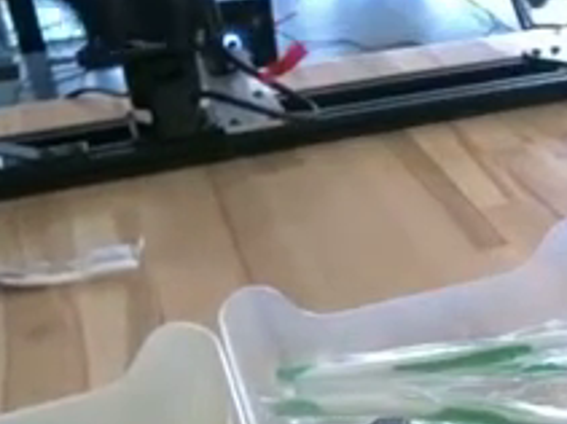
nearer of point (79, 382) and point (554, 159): Point (79, 382)
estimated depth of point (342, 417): 38.1 centimeters
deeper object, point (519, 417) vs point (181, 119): Point (181, 119)
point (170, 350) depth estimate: 37.9 centimeters
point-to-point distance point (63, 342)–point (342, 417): 20.5 centimeters
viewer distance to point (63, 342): 52.5 centimeters
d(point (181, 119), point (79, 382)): 27.1 centimeters
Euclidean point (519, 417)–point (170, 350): 14.8 centimeters
